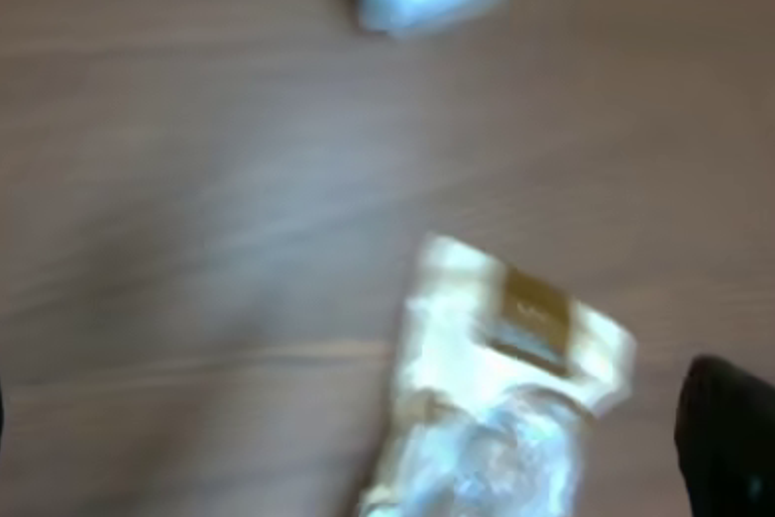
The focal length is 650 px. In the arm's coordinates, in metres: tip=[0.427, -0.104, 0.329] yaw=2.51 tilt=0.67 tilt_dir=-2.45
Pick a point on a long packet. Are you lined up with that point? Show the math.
Long packet: pixel (514, 357)
Going straight down, the gripper lands at: (229, 311)
Offset right in the picture ≈ 0.197 m
Offset up in the picture ≈ -0.031 m
Picture right, in the arm's axes = (cos(yaw), sin(yaw)) = (cos(2.51), sin(2.51)) = (-0.807, 0.590)
Picture up, in the arm's axes = (-sin(yaw), cos(yaw)) = (-0.590, -0.807)
Move = offset right × picture right + offset up × picture up = 0.197 × (-0.807, 0.590) + (-0.031) × (-0.590, -0.807) = (-0.141, 0.141) m
Goal = tip + move = (0.427, -0.104) + (-0.141, 0.141) = (0.286, 0.037) m
Length of the move = √((-0.141)² + 0.141²) = 0.199 m
Lined up (within 0.02 m)? 0.199 ≥ 0.02, so no
